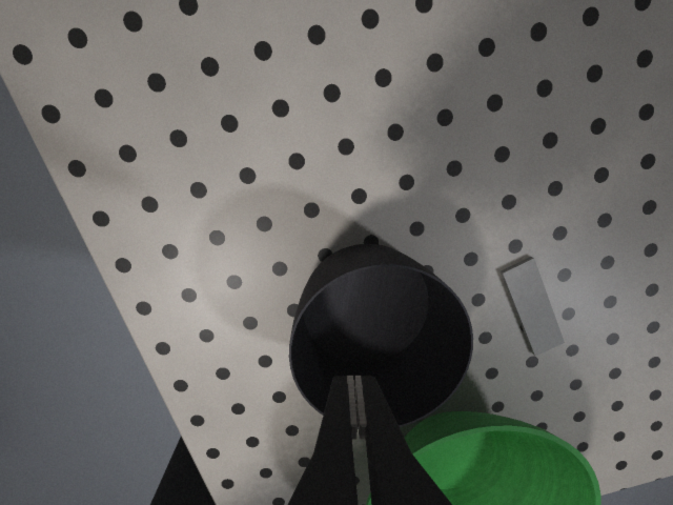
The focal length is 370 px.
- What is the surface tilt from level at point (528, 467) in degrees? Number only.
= 53
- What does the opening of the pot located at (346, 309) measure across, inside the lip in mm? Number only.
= 102
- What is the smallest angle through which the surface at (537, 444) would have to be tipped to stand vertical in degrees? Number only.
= 34
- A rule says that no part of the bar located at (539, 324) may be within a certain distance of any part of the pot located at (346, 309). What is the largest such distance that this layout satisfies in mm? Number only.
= 54
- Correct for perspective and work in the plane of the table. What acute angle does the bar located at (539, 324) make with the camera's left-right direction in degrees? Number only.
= 63
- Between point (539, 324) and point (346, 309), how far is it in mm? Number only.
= 149
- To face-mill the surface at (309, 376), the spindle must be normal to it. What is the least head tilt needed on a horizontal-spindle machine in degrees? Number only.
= 4
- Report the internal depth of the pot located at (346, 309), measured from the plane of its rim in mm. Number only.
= 61
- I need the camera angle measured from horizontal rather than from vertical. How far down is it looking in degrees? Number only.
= 74
